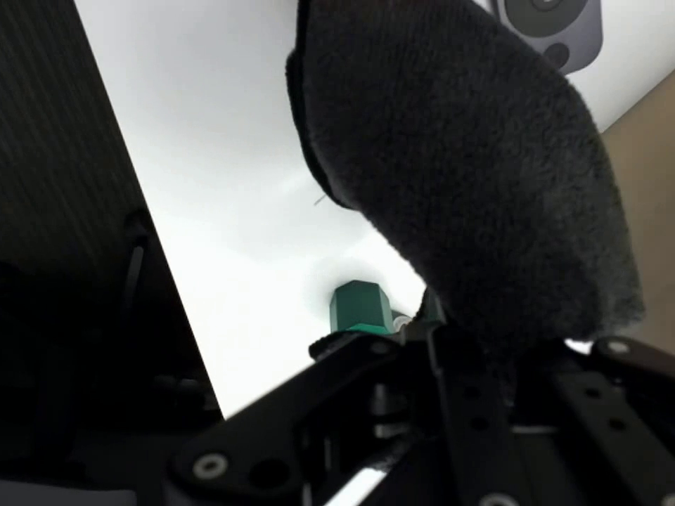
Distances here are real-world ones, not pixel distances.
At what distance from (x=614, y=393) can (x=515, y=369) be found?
25mm

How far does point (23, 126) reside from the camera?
3.558 feet

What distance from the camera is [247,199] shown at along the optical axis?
0.298 m

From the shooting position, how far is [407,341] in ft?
0.428

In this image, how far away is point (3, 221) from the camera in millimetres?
1210

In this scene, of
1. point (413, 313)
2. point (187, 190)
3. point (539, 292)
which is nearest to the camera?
point (539, 292)

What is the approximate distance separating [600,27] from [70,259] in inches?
50.70

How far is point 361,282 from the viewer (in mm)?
335

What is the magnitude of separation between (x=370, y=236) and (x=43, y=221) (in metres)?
1.131

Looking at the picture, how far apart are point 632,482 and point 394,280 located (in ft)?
0.877

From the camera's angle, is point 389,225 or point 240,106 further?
point 240,106

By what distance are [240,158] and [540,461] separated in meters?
0.231

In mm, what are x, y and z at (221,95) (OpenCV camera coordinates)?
(-58, -78, 261)

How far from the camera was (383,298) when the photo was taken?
33.6cm

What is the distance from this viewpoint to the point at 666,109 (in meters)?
0.247

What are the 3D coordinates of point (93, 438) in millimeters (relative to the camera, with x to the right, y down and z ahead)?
(-423, 323, 918)

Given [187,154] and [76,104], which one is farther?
[76,104]

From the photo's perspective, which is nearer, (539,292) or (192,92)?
(539,292)

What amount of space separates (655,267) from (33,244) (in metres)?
1.336

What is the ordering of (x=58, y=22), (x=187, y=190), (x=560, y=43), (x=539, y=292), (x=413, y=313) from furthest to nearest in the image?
(x=58, y=22)
(x=413, y=313)
(x=187, y=190)
(x=560, y=43)
(x=539, y=292)

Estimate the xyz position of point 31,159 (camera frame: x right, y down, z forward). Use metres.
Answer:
(-0.642, -0.198, 1.126)

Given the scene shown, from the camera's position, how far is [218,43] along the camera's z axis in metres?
0.246

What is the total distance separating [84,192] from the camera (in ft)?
3.843
